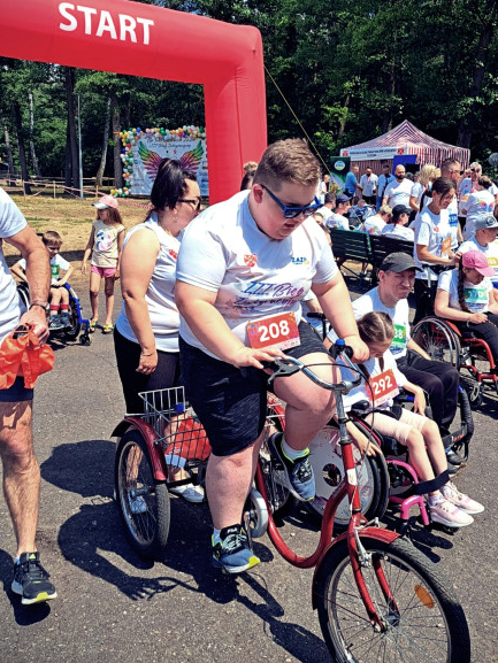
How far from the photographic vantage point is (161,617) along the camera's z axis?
269 cm

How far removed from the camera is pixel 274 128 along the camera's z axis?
32.5 m

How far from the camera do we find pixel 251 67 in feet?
29.4

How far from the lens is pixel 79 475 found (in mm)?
3965

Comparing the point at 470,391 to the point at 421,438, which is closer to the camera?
the point at 421,438

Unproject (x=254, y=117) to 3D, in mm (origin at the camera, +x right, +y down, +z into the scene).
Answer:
(94, -3445, 9158)

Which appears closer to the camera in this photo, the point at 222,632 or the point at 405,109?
the point at 222,632

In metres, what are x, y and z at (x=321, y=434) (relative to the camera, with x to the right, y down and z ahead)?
(0.38, 0.55, 3.05)

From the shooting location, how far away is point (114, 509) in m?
3.58

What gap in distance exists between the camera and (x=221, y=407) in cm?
238

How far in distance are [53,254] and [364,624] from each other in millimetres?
5807

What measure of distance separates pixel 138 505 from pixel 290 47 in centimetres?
3381

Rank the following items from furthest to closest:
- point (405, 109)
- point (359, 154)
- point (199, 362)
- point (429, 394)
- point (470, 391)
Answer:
point (405, 109), point (359, 154), point (470, 391), point (429, 394), point (199, 362)

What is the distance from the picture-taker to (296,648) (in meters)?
2.50

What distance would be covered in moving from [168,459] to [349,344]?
1167mm

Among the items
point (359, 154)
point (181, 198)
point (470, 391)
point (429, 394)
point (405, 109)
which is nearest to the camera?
point (181, 198)

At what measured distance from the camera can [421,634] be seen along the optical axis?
7.03ft

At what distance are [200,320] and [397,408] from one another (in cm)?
158

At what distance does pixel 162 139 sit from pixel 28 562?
26.3 m

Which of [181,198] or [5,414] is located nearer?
[5,414]

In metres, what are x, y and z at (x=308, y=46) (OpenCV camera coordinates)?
(3.11, -14.85, 29.39)

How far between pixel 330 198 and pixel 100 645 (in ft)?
34.8

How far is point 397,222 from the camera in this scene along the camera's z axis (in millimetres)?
8928
